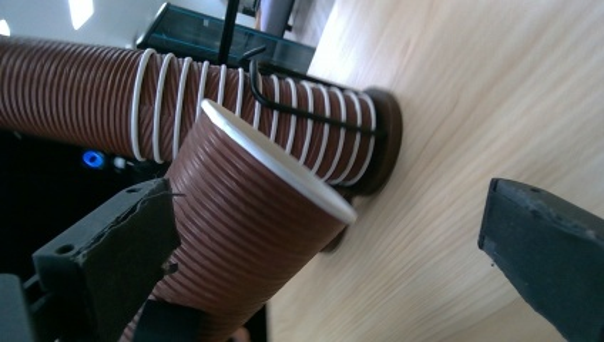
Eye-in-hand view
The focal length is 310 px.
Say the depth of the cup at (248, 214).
about 11.0 centimeters

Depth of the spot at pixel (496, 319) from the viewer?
about 15.8 centimeters

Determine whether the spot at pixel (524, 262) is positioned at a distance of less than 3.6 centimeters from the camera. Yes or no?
no

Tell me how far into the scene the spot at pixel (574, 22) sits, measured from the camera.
about 14.6 centimeters

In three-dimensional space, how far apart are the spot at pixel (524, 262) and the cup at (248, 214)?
about 8.1 centimeters

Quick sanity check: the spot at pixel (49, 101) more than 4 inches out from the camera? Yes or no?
yes

